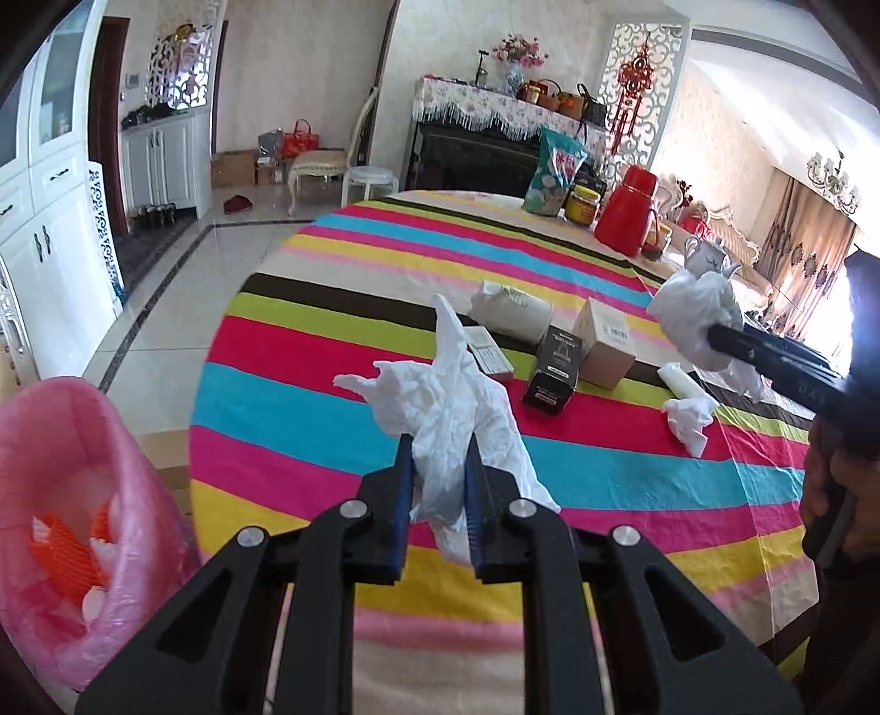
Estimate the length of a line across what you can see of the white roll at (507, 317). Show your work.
Physical size ≈ 5.1 cm
Opposite edges: (501, 334), (519, 290)
Size in pixels = √((519 - 501)² + (334 - 290)²) = 48 px
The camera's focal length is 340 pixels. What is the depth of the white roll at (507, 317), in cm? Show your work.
Distance from the camera = focal length · physical size / size in pixels = 340 · 5.1 / 48 = 36.1 cm
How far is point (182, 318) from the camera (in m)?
1.334
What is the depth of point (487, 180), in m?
2.268
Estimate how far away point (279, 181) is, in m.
3.022
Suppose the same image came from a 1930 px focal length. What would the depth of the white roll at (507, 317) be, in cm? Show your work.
Distance from the camera = focal length · physical size / size in pixels = 1930 · 5.1 / 48 = 205.1 cm
